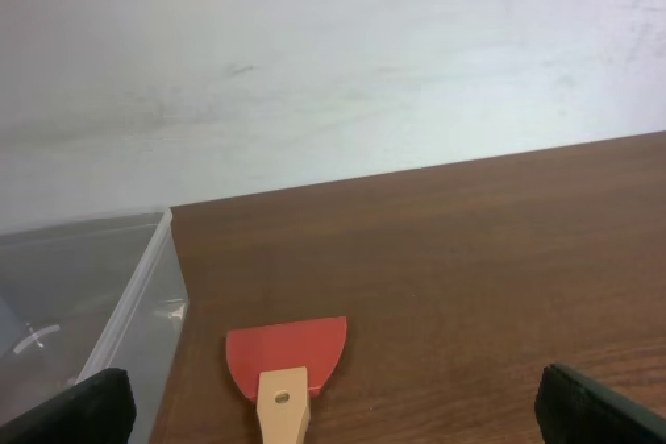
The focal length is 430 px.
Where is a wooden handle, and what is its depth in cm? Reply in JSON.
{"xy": [282, 384], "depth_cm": 29.9}
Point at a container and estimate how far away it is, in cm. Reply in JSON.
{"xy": [51, 302], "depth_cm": 40.5}
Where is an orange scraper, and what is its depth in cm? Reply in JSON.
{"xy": [282, 356], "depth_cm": 32.4}
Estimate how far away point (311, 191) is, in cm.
61.5
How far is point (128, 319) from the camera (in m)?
0.259
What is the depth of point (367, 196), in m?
0.577
